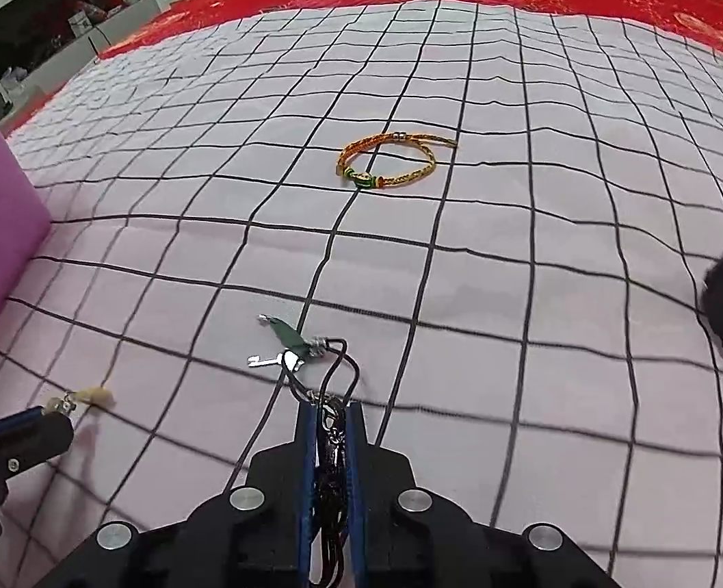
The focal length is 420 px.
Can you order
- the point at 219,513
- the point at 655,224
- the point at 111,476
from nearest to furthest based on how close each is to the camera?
the point at 219,513 → the point at 111,476 → the point at 655,224

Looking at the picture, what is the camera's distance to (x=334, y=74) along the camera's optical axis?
13.05 inches

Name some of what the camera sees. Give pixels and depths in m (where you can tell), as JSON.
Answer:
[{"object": "small silver key", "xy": [282, 359], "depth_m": 0.171}, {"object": "black cord necklace", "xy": [332, 470]}]

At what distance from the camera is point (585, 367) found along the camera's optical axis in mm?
147

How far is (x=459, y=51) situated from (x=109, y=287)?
0.347m

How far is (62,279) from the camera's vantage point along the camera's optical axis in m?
0.225

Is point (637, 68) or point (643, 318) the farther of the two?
point (637, 68)

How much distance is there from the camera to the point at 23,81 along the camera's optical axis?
3.862ft

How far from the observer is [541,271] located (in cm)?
17.8

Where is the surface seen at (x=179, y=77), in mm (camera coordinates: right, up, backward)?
(-203, 255, -407)

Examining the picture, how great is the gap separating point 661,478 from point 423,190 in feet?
0.588

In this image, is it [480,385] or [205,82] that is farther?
[205,82]

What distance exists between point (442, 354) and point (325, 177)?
130 mm

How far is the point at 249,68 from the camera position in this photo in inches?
14.80

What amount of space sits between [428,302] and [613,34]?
453 millimetres

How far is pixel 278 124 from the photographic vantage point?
28.5cm

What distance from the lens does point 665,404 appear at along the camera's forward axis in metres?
0.130

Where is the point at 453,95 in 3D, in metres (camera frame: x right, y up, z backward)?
(0.070, 0.149, -0.285)
